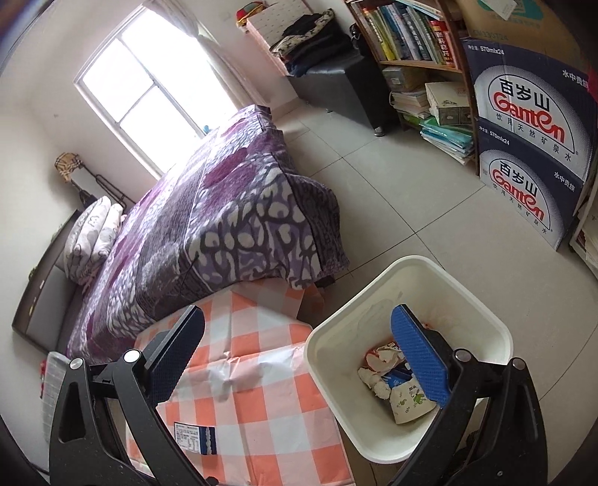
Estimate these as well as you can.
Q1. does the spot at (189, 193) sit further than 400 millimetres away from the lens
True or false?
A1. true

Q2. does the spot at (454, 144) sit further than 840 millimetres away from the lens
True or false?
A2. false

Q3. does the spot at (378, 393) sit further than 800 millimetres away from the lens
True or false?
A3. false

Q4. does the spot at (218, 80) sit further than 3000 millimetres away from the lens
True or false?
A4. false

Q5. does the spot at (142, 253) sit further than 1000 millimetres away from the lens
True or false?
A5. false

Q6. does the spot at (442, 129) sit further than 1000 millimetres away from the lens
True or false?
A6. false

